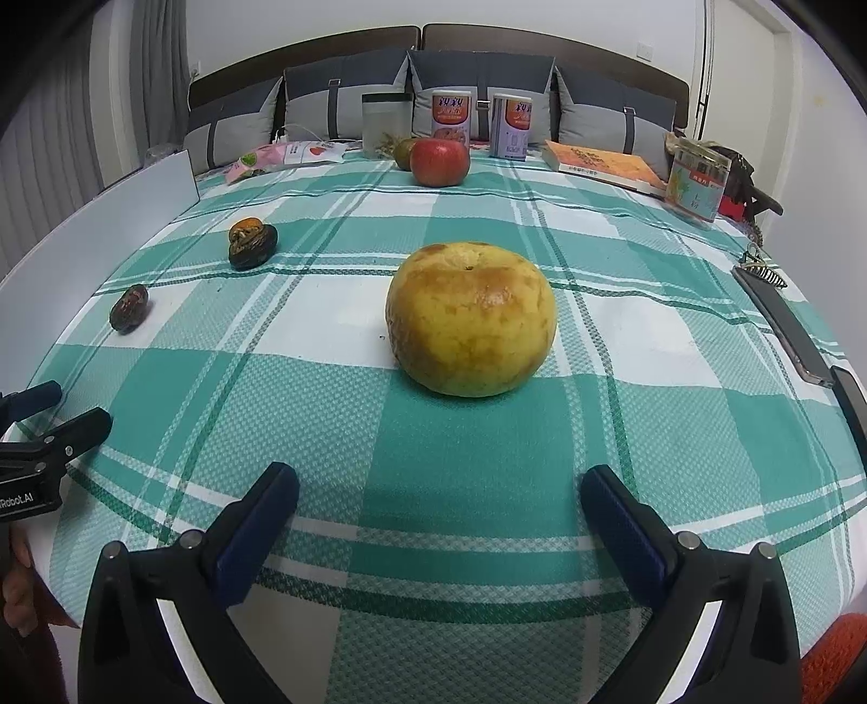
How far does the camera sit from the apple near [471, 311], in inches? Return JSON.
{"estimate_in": 3.9}
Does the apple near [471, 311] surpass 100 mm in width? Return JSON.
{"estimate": false}
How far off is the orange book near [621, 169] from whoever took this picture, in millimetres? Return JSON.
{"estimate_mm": 421}
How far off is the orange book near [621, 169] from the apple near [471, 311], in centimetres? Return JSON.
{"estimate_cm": 54.3}
